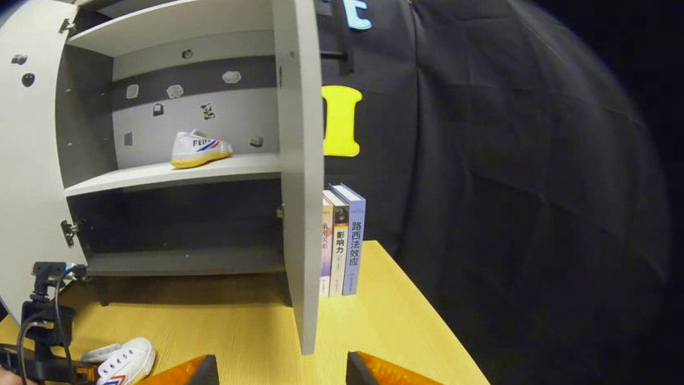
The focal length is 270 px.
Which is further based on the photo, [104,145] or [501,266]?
[501,266]

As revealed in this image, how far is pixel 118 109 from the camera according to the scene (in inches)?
20.79

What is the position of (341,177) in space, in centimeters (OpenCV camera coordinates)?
(-0.1, -6.3, 95.5)

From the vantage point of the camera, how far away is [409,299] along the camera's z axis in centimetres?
57.1

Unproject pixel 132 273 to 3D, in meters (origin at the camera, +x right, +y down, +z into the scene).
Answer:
(-0.402, 0.164, 0.370)

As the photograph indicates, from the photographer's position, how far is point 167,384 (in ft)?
0.224

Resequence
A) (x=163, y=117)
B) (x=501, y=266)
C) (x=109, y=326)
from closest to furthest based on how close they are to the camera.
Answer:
(x=109, y=326) → (x=163, y=117) → (x=501, y=266)

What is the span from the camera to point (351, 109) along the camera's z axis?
3.006 feet

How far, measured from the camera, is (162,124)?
1.935 ft

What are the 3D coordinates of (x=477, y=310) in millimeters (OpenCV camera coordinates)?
(540, 448, 807)

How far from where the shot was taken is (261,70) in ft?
2.075

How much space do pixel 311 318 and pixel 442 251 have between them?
88.3 centimetres

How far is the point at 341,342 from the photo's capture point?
414 millimetres

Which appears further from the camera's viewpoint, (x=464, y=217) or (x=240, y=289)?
(x=464, y=217)

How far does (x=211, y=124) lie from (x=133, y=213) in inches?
15.50

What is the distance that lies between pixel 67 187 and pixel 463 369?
90.1 cm

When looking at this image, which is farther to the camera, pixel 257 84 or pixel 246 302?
pixel 257 84

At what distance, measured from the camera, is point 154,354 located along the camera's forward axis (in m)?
0.280

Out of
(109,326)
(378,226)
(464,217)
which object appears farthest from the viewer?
(378,226)

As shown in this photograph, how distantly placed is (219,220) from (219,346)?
0.404 m

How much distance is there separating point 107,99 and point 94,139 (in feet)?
0.519

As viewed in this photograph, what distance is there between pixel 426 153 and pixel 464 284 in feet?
1.935

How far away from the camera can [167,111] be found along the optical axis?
0.586 meters
